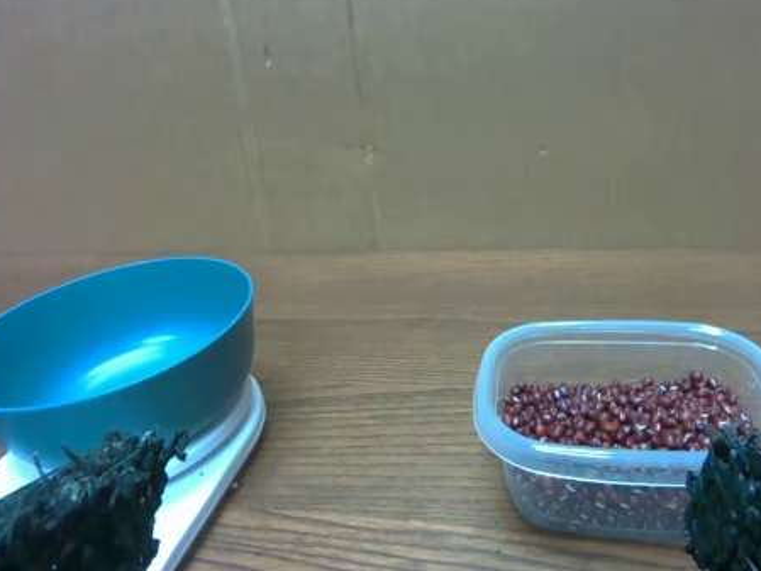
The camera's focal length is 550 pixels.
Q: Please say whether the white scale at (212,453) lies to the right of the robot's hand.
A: No.
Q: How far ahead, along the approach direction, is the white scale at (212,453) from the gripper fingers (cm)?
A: To be level with the white scale at (212,453), the gripper must still advance 17.9 centimetres.
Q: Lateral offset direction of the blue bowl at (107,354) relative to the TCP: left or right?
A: The side of the gripper that the blue bowl at (107,354) is on is the left.
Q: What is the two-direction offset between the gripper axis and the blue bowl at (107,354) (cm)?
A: Aligning the claw with the blue bowl at (107,354) in the gripper's own frame takes 23.8 centimetres to the left and 15.3 centimetres down.
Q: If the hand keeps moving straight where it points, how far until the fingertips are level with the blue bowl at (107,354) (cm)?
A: Along where the gripper points, the separation between its tips and the blue bowl at (107,354) is 25.7 centimetres.
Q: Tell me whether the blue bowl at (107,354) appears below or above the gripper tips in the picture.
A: The blue bowl at (107,354) appears above the gripper tips in the picture.
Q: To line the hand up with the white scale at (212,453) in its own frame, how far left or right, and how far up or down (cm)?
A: In the tool frame, pointing the fingers straight at the white scale at (212,453) calls for a shift of 13.5 centimetres to the left and 17.0 centimetres down.
